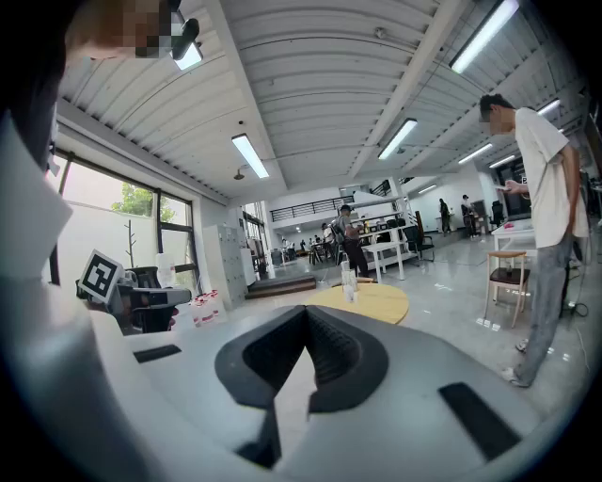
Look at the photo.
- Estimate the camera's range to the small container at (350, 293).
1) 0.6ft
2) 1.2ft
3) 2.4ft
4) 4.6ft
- 3
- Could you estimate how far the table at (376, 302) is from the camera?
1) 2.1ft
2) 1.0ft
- 1
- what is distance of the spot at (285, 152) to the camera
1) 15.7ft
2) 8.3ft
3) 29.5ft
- 2
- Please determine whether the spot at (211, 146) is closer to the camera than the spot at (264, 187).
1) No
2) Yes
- 2
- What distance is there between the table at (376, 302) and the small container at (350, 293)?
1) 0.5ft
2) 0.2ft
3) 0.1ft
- 1
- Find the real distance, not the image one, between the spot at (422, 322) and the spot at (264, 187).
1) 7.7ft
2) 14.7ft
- 2
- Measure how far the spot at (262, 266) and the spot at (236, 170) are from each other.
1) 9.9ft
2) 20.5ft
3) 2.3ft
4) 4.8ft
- 1
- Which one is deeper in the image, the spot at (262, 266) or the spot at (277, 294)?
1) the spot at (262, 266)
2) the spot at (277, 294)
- 1
